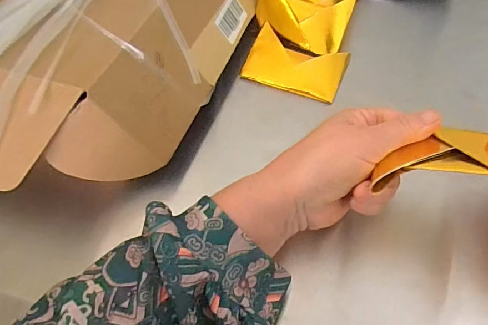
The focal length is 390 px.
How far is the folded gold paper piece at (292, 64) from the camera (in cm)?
41.0
